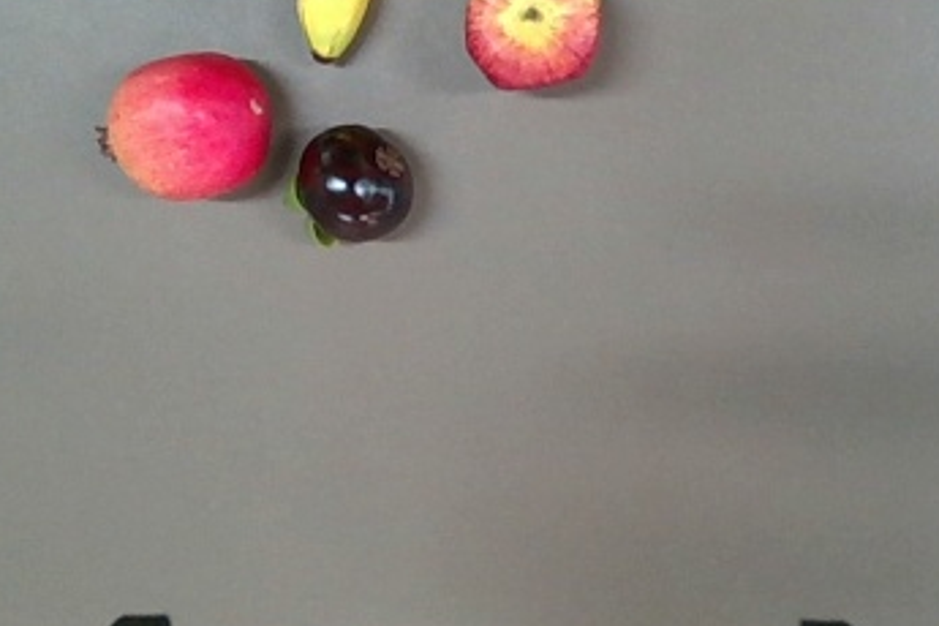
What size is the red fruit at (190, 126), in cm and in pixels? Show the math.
Physical span ≈ 7.8 cm
Endpoints: (104, 126), (270, 126)
Span in pixels = 270 - 104 = 166 px
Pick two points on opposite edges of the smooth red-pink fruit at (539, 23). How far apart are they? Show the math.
Physical span ≈ 6.3 cm
Endpoints: (466, 23), (600, 23)
Span in pixels = 600 - 466 = 134 px
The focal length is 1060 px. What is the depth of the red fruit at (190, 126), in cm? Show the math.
Depth = focal length · physical span / span in pixels = 1060 · 7.8 / 166 = 49.8 cm
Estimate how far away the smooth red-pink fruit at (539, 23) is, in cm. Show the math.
Depth = focal length · physical span / span in pixels = 1060 · 6.3 / 134 = 49.8 cm
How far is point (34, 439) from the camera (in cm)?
60.5
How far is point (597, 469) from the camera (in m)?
0.603
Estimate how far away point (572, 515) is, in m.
0.608
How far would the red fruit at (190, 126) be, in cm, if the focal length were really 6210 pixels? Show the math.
Depth = focal length · physical span / span in pixels = 6210 · 7.8 / 166 = 291.8 cm
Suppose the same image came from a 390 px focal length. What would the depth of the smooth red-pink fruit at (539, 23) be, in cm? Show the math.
Depth = focal length · physical span / span in pixels = 390 · 6.3 / 134 = 18.3 cm
